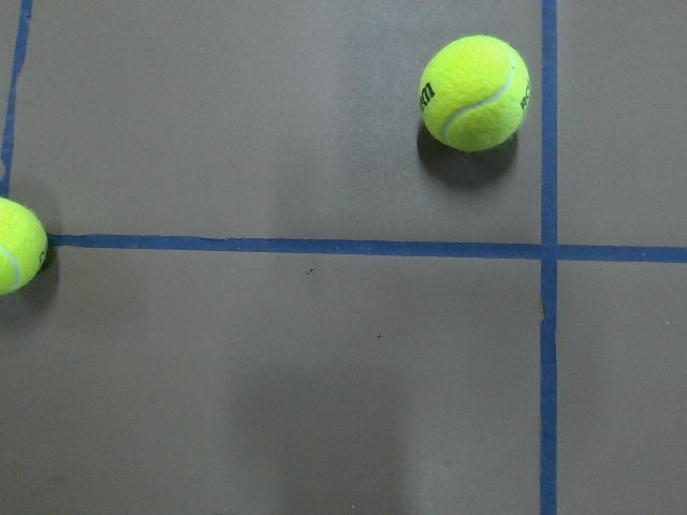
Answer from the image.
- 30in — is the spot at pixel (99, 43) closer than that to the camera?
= yes
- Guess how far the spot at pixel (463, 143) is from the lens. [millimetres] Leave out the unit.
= 303
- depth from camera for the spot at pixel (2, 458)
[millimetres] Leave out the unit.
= 360
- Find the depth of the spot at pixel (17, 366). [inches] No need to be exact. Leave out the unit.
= 14
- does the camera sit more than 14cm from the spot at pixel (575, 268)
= yes
